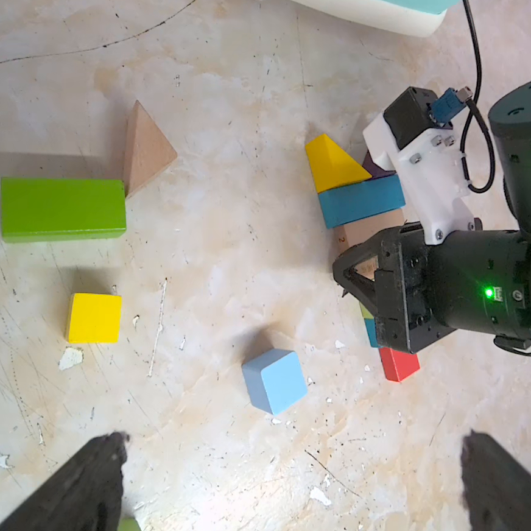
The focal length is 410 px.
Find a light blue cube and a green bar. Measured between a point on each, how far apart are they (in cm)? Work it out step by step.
Light blue cube: at (274, 379), depth: about 27.1 cm
Green bar: at (47, 209), depth: about 21.6 cm
Gap in the image plane: about 15.8 cm
Depth gap = 27.1 - 21.6 = 5.5 cm
Total distance = sqrt(gap in the image plane^2 + depth gap^2) = sqrt(15.8^2 + 5.5^2) = 16.7 cm
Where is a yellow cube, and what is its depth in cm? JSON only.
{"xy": [95, 310], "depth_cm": 22.5}
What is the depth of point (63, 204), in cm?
22.1
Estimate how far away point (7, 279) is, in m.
0.23
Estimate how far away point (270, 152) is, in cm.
33.4
